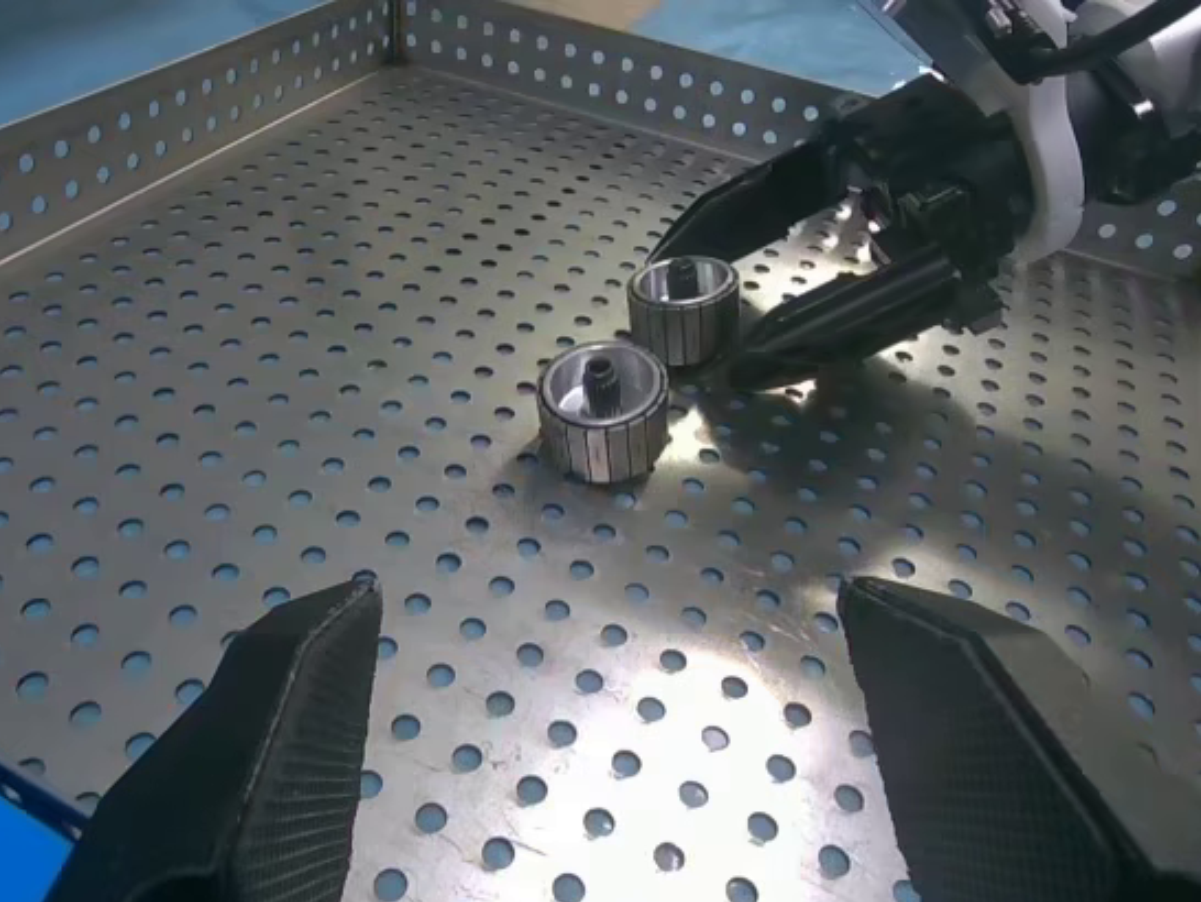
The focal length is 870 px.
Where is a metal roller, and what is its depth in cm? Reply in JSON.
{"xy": [603, 394], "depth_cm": 23.5}
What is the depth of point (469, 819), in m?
0.175
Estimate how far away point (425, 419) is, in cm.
26.2
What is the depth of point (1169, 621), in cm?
22.6
